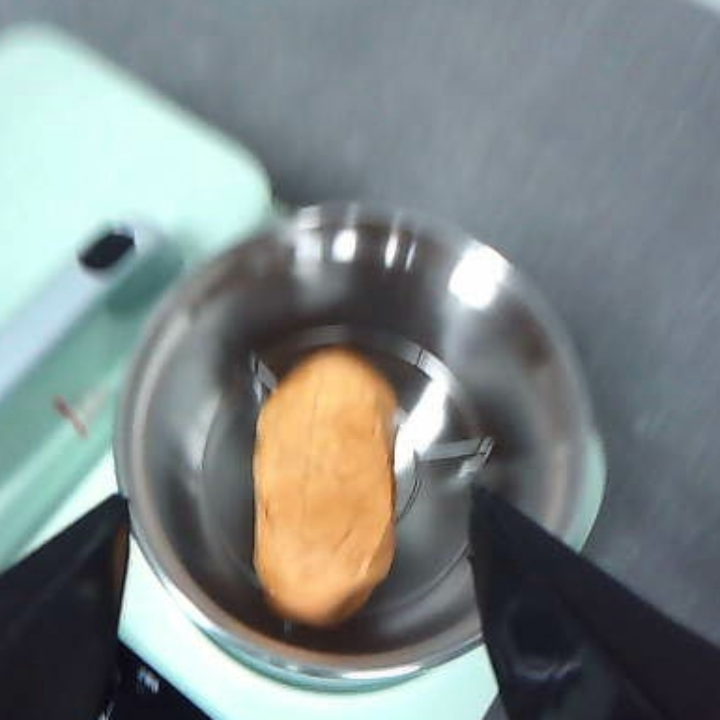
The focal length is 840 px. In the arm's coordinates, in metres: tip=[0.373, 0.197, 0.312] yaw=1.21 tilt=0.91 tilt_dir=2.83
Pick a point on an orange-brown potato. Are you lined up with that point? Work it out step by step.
Orange-brown potato: pixel (326, 483)
Where the gripper would land if it went straight down: (320, 669)
Offset right in the picture ≈ 0.001 m
Offset up in the picture ≈ 0.056 m
Picture right, in the arm's axes = (cos(yaw), sin(yaw)) = (cos(1.21), sin(1.21)) = (0.353, 0.936)
Picture up, in the arm's axes = (-sin(yaw), cos(yaw)) = (-0.936, 0.353)
Move = offset right · picture right + offset up · picture up = 0.001 · (0.353, 0.936) + 0.056 · (-0.936, 0.353) = (-0.052, 0.021) m
Goal = tip + move = (0.373, 0.197) + (-0.052, 0.021) = (0.321, 0.218) m
Distance to move = √((-0.052)² + 0.021²) = 0.056 m
Lined up (within 0.02 m)? 0.056 ≥ 0.02, so no
